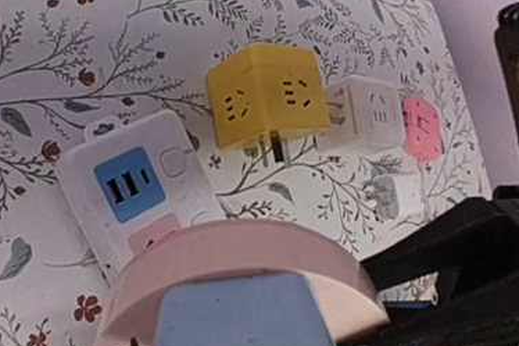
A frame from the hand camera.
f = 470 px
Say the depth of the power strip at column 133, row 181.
Around 10.1 in.
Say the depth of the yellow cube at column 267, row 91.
Around 11.6 in.
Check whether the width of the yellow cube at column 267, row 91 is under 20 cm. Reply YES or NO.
YES.
